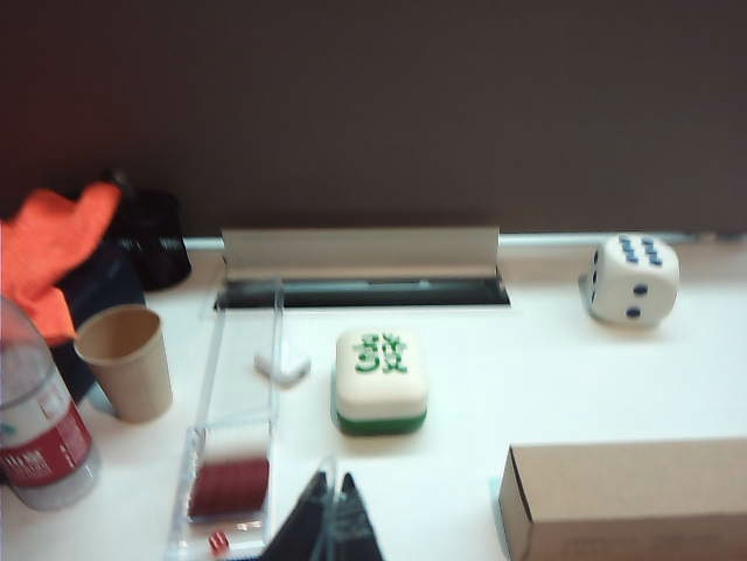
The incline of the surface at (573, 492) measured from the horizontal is 1 deg.
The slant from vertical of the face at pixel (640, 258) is 89 deg.
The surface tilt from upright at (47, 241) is 80 deg.
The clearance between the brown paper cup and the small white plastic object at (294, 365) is 0.083 metres.
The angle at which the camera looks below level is 36 deg.
